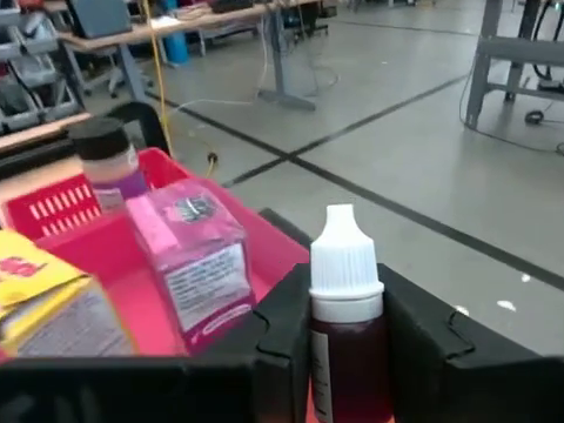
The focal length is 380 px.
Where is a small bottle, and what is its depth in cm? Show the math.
Pixel: (105, 150)
Opposite edges: (83, 171), (134, 149)
Size in pixels = √((134 − 83)² + (171 − 149)²) = 56 px
True size ≈ 4.6 cm
Depth = focal length × true size ÷ size in pixels = 380 × 4.6 ÷ 56 = 31.2 cm
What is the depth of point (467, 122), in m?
2.497
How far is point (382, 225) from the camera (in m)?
1.719
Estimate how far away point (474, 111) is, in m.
2.448
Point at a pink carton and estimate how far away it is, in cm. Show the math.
Pixel: (190, 233)
Opposite edges: (158, 277), (245, 244)
Size in pixels = √((245 − 158)² + (277 − 244)²) = 93 px
True size ≈ 4.0 cm
Depth = focal length × true size ÷ size in pixels = 380 × 4.0 ÷ 93 = 16.3 cm
